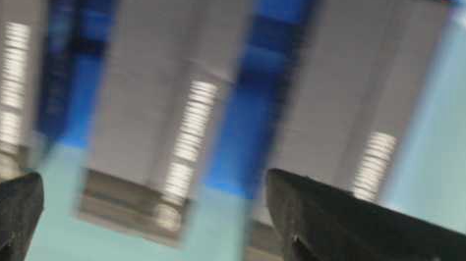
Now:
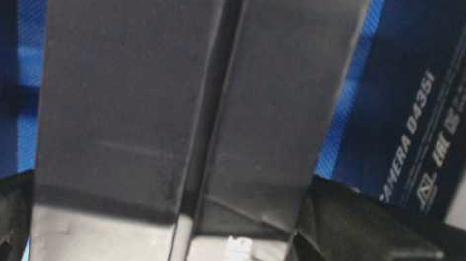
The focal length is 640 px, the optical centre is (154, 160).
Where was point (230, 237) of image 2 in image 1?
[200, 84]
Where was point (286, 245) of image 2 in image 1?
[226, 91]
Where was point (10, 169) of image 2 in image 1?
[69, 85]
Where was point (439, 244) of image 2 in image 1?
on the gripper
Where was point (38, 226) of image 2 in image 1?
[108, 70]
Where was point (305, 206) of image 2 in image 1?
on the gripper
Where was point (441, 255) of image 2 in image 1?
on the gripper
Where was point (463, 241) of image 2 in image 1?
on the gripper
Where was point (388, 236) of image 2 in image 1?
on the gripper
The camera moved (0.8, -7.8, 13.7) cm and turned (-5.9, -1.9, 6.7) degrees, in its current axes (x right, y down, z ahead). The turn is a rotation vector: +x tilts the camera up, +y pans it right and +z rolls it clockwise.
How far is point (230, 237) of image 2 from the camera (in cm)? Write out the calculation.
Same point in image 1: (200, 84)
Lens distortion: small
Without the rotation = (200, 84) rotated by (5.9, 1.9, -6.7) degrees = (209, 10)
Disparity in y = 10 - 237 = -227 px
Pixels from centre = 10 - 160 = -150 px
Depth = (focal length * move down - pixels from centre * move ahead) / disparity = (640 * (-7.8) - (-150) * 13.7) / (-227) = (-4992 - (-2055)) / (-227) = -2937 / (-227) = 12.9 cm
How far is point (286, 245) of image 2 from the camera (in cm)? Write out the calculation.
Same point in image 1: (226, 91)
Lens distortion: small
Without the rotation = (226, 91) rotated by (5.9, 1.9, -6.7) degrees = (236, 14)
Disparity in y = 14 - 245 = -231 px
Pixels from centre = 14 - 160 = -146 px
Depth = (focal length * move down - pixels from centre * move ahead) / disparity = (640 * (-7.8) - (-146) * 13.7) / (-231) = (-4992 - (-2000.2)) / (-231) = -2991.8 / (-231) = 13.0 cm
